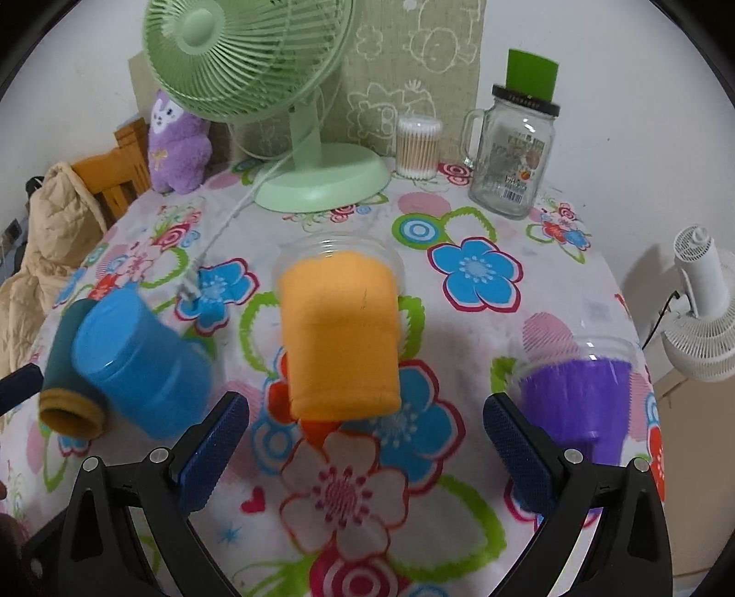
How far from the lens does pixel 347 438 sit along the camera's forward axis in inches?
5.69

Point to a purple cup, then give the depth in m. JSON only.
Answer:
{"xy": [577, 400], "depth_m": 0.094}

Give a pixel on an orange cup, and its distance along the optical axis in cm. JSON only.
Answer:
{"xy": [338, 335], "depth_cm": 12.0}

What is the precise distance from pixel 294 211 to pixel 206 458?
25.8cm

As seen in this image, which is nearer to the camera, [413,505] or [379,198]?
[413,505]

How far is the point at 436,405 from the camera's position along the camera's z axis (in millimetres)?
155

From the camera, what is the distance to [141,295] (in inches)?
8.49

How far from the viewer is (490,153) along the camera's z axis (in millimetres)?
236

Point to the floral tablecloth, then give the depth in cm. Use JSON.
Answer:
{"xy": [473, 322], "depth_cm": 19.0}

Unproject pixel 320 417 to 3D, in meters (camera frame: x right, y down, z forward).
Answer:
(-0.021, 0.049, 0.127)

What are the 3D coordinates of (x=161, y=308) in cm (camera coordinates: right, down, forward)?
(-18.1, -0.5, 20.5)

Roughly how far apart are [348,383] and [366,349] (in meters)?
0.016

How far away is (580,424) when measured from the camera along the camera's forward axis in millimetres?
90

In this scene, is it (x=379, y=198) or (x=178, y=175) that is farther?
(x=178, y=175)

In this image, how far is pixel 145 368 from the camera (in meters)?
0.102

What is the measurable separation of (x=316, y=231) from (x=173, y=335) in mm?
166

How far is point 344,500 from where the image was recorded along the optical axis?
0.403ft

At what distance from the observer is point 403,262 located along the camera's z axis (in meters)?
0.227

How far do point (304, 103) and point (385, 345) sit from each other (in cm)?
27.2

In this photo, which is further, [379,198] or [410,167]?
[410,167]

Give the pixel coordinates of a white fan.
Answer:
[703,312]
